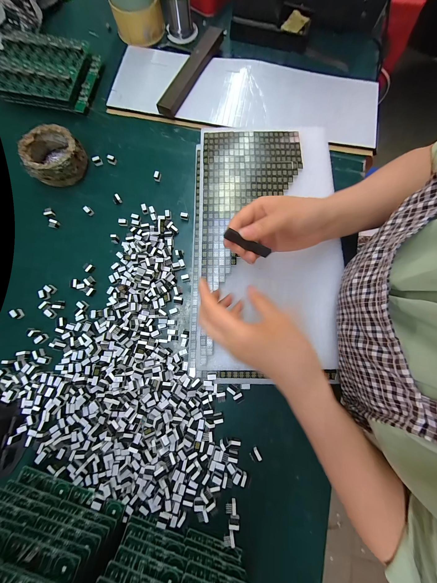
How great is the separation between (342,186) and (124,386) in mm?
460

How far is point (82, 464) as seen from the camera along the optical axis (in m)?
0.256

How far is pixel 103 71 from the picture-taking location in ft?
1.275

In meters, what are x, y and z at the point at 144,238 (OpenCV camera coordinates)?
(-0.118, -0.085, 0.320)

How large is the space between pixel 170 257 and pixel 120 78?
1.206 feet

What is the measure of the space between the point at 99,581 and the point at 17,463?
6.89 inches

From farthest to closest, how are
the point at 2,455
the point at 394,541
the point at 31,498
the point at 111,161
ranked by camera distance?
the point at 111,161 → the point at 2,455 → the point at 31,498 → the point at 394,541

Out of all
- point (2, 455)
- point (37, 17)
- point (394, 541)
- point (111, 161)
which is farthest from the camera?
point (37, 17)

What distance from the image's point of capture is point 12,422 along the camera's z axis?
0.264 m

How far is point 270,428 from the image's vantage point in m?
0.266

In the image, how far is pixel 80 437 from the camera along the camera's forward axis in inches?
10.23

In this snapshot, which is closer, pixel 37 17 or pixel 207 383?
pixel 207 383

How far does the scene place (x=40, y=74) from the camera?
0.341m

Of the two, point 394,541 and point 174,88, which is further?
point 174,88

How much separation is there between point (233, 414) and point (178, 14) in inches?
26.94

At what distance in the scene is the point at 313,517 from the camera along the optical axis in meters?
0.246

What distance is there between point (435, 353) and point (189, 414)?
0.257 metres

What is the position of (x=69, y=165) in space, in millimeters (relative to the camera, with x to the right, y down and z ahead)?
(-237, -201, 317)

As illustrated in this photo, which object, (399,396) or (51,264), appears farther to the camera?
(51,264)

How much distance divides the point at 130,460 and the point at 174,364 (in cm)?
12.8

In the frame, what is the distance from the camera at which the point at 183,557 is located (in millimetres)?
209

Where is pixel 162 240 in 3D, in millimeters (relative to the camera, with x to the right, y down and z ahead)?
(-89, -82, 320)

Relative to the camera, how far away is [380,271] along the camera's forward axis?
18.1 cm
